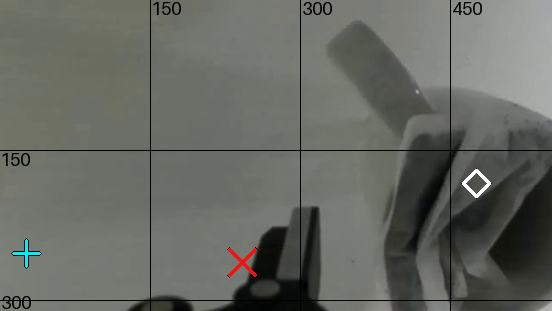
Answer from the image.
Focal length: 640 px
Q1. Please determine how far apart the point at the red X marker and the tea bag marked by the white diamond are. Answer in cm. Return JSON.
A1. {"answer_cm": 17.8}

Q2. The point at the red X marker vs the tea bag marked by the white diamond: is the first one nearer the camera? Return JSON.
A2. {"answer": false}

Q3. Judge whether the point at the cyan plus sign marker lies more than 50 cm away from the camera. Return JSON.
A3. {"answer": false}

